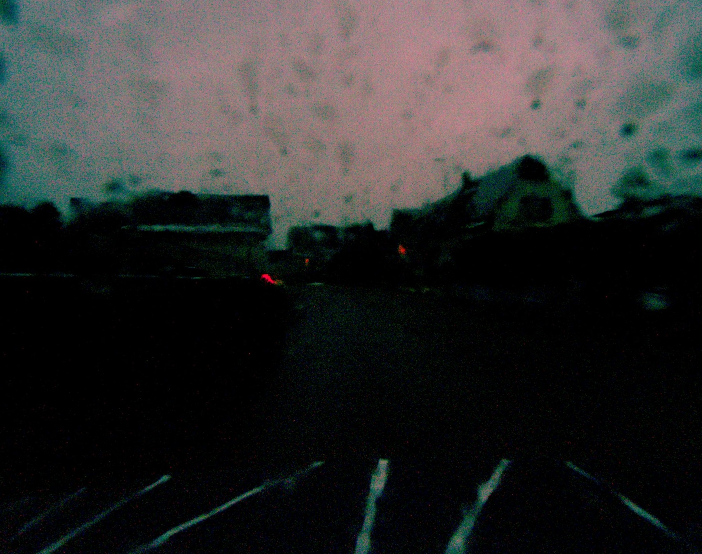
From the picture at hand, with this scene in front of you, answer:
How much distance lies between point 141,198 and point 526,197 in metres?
32.4

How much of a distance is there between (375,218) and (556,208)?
29525mm

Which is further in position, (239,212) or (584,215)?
(239,212)

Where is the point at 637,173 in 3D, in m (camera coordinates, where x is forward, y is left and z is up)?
(23.49, -20.03, 7.18)

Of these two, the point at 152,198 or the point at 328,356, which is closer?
the point at 328,356

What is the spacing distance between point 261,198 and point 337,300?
17.9m

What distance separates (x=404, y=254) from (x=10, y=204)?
99.7ft

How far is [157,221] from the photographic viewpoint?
3159 cm

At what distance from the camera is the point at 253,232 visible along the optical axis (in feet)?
107

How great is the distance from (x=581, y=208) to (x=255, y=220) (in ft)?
85.8

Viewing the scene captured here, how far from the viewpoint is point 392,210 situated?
6346 cm

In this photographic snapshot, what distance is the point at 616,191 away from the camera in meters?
24.4

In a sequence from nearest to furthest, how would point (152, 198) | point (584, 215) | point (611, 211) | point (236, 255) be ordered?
point (584, 215)
point (236, 255)
point (152, 198)
point (611, 211)

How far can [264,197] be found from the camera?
37967 millimetres

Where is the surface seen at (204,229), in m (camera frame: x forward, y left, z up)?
(31.90, 12.30, 3.95)

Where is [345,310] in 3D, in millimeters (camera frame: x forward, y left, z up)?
(17891, 217, -1664)

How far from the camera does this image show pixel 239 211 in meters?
34.8

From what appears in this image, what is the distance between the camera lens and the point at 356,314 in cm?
1574

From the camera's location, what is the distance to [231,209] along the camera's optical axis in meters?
35.0

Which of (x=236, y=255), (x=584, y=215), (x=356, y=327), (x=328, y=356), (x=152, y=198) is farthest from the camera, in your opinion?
(x=152, y=198)

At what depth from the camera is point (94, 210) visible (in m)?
45.4

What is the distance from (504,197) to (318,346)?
54.7ft

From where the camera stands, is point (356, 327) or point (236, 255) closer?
point (356, 327)
